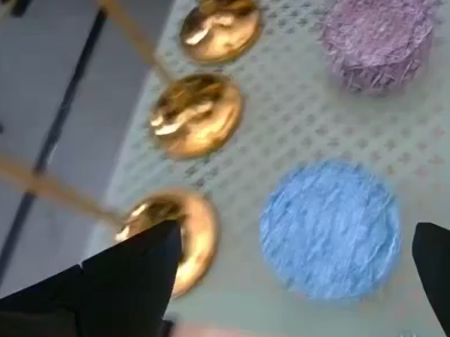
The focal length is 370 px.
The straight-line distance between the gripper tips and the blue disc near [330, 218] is 5 centimeters.
